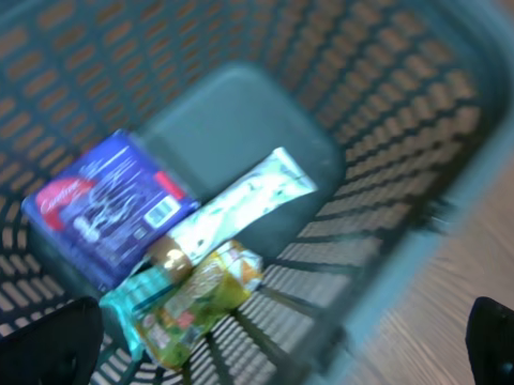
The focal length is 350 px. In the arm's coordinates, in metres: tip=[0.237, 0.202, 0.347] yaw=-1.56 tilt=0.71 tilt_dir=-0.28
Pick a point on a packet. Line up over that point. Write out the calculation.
Packet: at (176, 322)
Spot straight below the gripper: (213, 283)
Offset right in the picture: about -0.033 m
Offset up in the picture: about -0.037 m
Picture right, in the arm's axes = (cos(yaw), sin(yaw)) = (cos(-1.56), sin(-1.56)) = (0.011, -1.000)
Picture up, in the arm's axes = (-sin(yaw), cos(yaw)) = (1.000, 0.011)
Move = offset right * picture right + offset up * picture up = -0.033 * (0.011, -1.000) + (-0.037) * (1.000, 0.011) = (-0.037, 0.033) m
New position = tip + move = (0.237, 0.202) + (-0.037, 0.033) = (0.200, 0.235) m
Length of the move = sqrt((-0.037)^2 + 0.033^2) = 0.050 m
Lined up before moving (within 0.02 m)? 0.050 >= 0.02, so no
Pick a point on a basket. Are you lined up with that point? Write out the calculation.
Basket: at (382, 85)
Spot straight below the gripper: (213, 283)
Offset right in the picture: about 0.158 m
Offset up in the picture: about 0.203 m
Picture right, in the arm's axes = (cos(yaw), sin(yaw)) = (cos(-1.56), sin(-1.56)) = (0.011, -1.000)
Picture up, in the arm's axes = (-sin(yaw), cos(yaw)) = (1.000, 0.011)
Move = offset right * picture right + offset up * picture up = 0.158 * (0.011, -1.000) + 0.203 * (1.000, 0.011) = (0.205, -0.156) m
New position = tip + move = (0.237, 0.202) + (0.205, -0.156) = (0.442, 0.046) m
Length of the move = sqrt(0.205^2 + (-0.156)^2) = 0.258 m
Lined up (within 0.02 m)? 0.258 >= 0.02, so no
